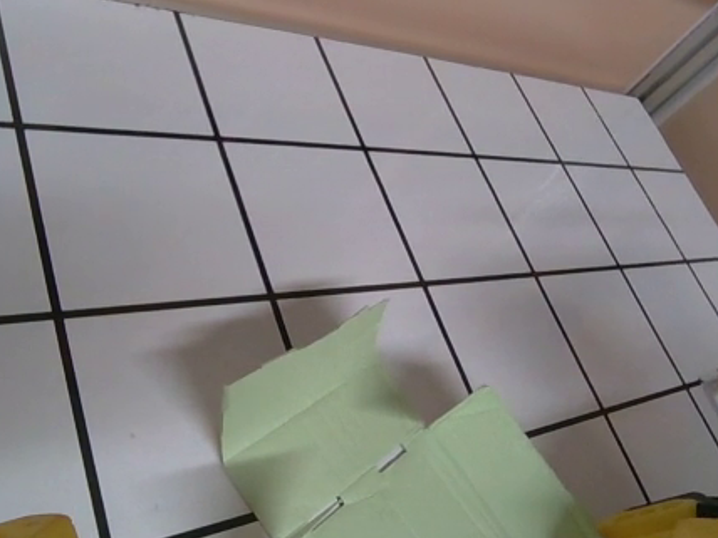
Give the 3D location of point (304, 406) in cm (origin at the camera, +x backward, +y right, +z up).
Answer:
(-30.4, -2.5, -6.4)

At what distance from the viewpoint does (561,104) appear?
0.601 m

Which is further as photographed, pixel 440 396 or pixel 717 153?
pixel 717 153

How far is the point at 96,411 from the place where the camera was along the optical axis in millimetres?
258

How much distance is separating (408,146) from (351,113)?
0.044m

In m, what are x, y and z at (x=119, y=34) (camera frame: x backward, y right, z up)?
(-0.375, -0.132, 0.130)

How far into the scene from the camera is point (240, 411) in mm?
272

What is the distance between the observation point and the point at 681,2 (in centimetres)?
63.6

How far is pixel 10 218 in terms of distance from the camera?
28.5 cm

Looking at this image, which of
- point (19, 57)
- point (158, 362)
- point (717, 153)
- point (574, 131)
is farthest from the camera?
point (717, 153)

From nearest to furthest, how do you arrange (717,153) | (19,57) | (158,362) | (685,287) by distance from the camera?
1. (158,362)
2. (19,57)
3. (685,287)
4. (717,153)

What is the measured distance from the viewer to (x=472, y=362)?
0.374 m

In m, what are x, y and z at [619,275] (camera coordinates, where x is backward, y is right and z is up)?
(-0.500, 0.197, -0.005)

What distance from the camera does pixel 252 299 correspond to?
323mm

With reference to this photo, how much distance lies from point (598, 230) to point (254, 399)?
346 mm

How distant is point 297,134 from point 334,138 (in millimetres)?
26

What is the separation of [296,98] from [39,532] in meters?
0.365

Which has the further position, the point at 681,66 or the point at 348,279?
the point at 681,66

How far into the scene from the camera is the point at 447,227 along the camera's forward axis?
427mm

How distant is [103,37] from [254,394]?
222 mm

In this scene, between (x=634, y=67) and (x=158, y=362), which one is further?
(x=634, y=67)

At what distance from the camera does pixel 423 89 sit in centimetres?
49.9

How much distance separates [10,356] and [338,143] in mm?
233
